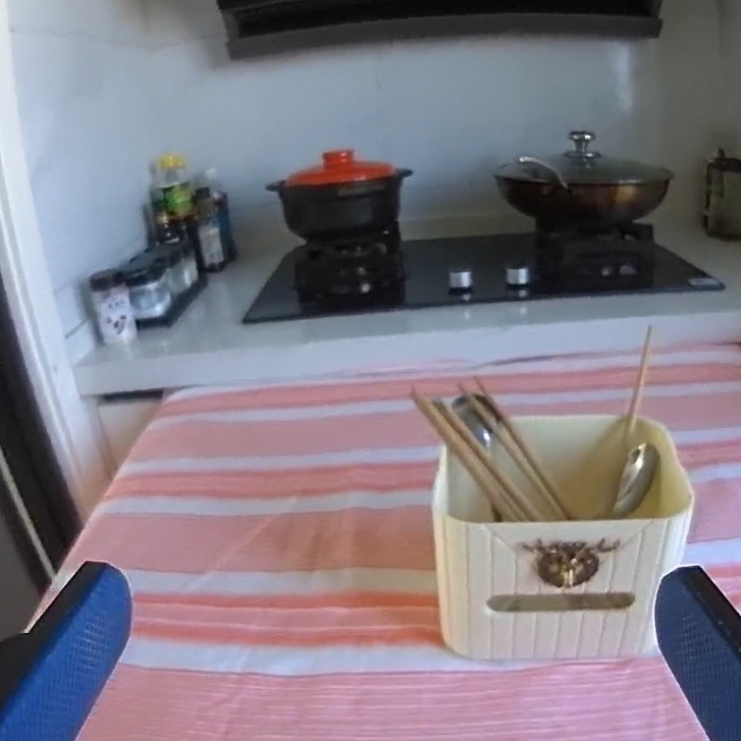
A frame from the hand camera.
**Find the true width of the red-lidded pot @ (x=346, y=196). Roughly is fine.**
20 cm

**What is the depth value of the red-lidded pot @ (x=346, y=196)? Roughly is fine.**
98 cm

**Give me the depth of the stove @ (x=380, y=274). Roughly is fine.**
103 cm

